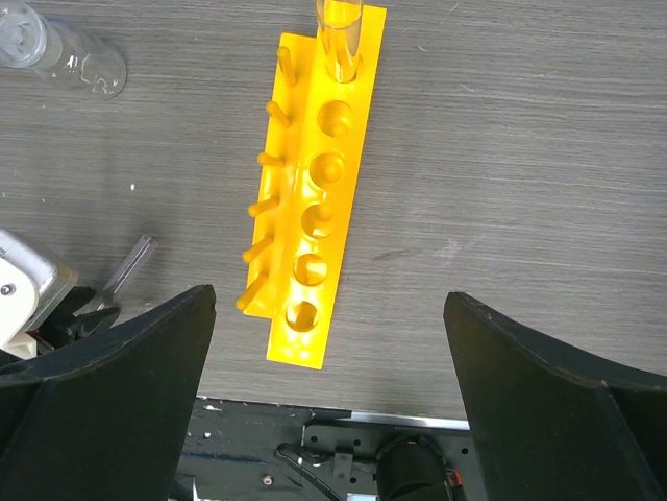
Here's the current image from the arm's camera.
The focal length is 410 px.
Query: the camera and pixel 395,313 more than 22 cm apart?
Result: Yes.
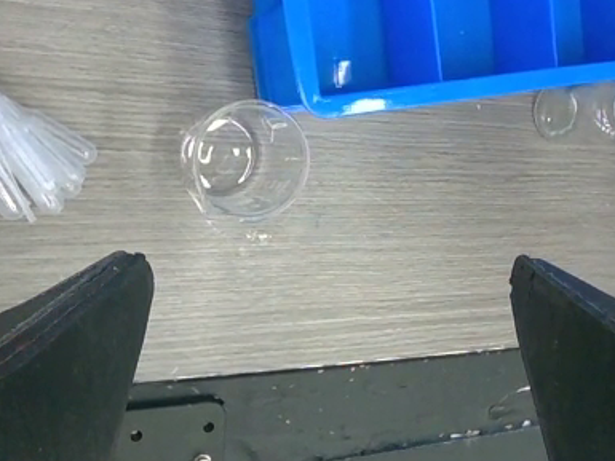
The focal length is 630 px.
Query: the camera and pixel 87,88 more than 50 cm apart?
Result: No.
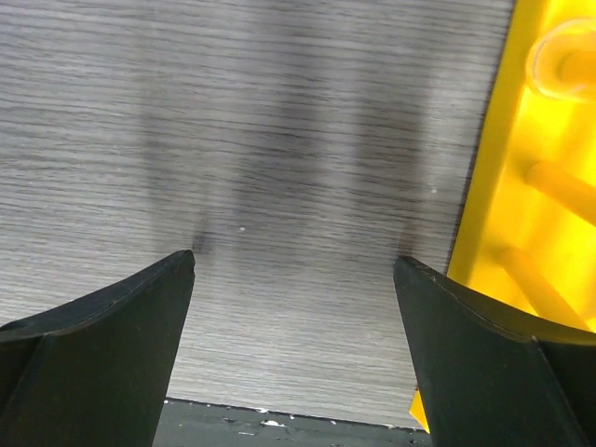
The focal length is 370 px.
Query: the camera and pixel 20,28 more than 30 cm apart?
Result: No.
